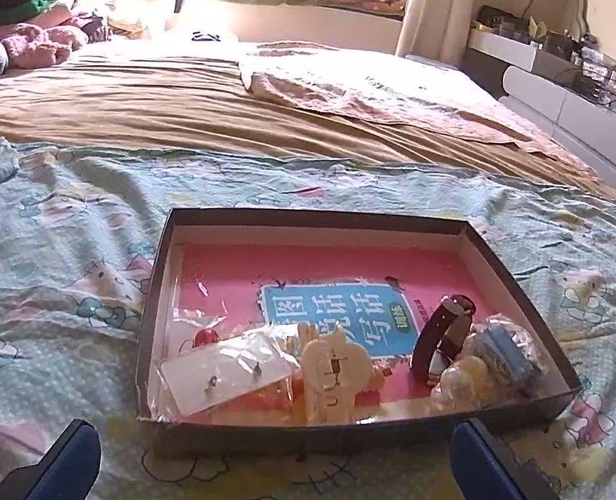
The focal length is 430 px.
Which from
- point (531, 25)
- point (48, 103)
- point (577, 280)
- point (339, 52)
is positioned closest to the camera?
point (577, 280)

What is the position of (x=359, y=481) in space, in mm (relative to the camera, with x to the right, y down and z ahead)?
(32, 132, 223)

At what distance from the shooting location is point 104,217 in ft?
1.41

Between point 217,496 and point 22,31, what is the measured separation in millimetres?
1792

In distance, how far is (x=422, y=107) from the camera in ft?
3.23

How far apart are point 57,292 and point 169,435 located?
7.10 inches

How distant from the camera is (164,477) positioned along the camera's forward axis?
0.20 meters

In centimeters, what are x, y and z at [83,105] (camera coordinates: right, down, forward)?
(-45.2, -31.5, 77.7)

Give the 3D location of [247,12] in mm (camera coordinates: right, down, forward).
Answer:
(-357, -1564, 2509)

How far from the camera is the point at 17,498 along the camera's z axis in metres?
0.06

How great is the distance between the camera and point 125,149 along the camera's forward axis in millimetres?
560

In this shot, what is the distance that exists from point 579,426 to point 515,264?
217 millimetres

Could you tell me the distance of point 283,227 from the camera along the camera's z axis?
1.329 ft

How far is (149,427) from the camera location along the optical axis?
199 mm

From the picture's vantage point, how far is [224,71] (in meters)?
1.09

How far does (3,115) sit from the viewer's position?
72.0 cm

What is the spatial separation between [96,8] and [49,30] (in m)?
0.49

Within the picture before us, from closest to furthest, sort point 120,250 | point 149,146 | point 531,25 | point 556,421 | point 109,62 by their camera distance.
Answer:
point 556,421
point 120,250
point 149,146
point 109,62
point 531,25

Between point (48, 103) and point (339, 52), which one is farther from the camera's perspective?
point (339, 52)

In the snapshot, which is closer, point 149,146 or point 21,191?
point 21,191

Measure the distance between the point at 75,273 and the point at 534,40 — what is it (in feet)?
9.72

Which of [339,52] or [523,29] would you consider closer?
[339,52]

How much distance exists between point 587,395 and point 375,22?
2827 mm
